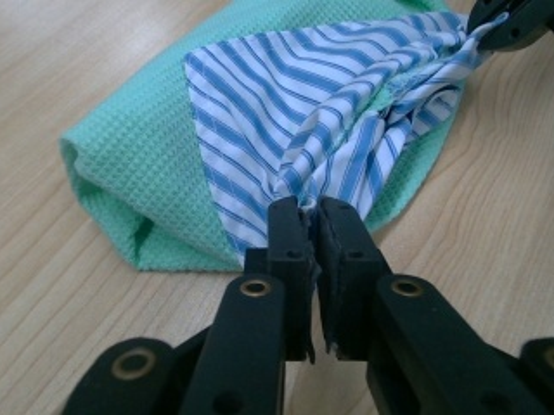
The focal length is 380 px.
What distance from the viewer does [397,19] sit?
167 millimetres

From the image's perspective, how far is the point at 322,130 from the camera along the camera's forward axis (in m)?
0.13

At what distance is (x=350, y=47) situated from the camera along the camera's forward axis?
16.2 cm

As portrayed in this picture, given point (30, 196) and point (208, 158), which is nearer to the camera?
point (208, 158)

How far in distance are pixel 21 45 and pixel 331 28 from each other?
6.59 inches

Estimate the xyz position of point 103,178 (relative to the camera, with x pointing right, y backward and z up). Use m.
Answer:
(-0.059, -0.125, 0.010)

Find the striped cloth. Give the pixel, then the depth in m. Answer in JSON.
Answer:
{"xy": [317, 113], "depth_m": 0.137}

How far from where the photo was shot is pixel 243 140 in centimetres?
13.0

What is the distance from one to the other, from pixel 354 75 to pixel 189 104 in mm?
71

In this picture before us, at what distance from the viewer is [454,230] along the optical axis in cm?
14.1

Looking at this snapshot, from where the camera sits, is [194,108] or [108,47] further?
[108,47]

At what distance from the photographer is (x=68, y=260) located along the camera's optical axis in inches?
5.60

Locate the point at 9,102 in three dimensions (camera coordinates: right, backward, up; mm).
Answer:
(-132, -182, 52)

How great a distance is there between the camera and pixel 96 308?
13.4cm

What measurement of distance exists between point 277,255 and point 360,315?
2.1 centimetres

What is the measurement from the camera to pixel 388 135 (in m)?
0.13

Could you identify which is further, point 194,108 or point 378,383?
point 194,108

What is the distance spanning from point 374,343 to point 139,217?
3.97 inches
